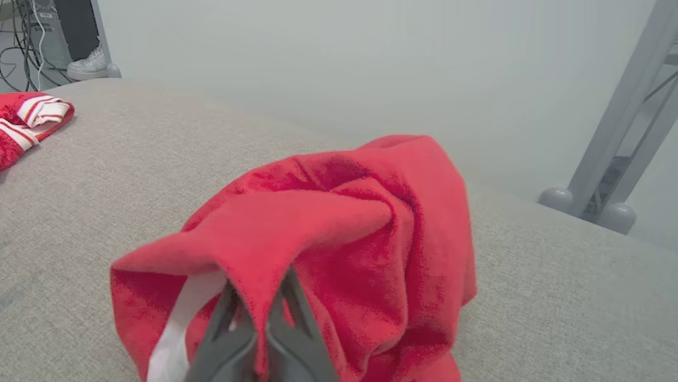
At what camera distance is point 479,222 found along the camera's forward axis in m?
0.35

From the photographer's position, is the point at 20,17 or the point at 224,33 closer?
the point at 224,33

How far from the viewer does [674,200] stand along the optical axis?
0.61 m

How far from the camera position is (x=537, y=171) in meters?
0.67

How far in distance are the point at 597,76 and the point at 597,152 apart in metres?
0.10

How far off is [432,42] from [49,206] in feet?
1.77

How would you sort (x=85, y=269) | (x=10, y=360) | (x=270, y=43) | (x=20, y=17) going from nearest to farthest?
(x=10, y=360), (x=85, y=269), (x=270, y=43), (x=20, y=17)

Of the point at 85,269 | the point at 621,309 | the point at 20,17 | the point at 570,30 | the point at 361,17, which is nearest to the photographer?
the point at 85,269

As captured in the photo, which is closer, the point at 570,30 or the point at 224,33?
the point at 570,30

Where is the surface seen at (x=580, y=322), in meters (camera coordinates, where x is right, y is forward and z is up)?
(0.141, 0.273, -0.078)

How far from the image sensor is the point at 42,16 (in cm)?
142.1

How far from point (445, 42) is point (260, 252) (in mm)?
613

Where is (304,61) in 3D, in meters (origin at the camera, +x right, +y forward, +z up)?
(-0.062, 0.757, 0.220)

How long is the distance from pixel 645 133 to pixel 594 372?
45.4 cm

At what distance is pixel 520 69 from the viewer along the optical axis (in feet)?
2.03

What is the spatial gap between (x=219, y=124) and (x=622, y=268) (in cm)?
37.5

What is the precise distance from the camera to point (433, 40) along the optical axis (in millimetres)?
649

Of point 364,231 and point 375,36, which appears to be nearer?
point 364,231

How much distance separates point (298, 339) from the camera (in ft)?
0.25

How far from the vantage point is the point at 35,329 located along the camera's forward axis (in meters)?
0.22

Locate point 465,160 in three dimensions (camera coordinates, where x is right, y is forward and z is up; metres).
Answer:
(0.187, 0.706, 0.044)

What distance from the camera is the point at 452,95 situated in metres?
0.67

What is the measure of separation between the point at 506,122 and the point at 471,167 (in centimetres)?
8.3
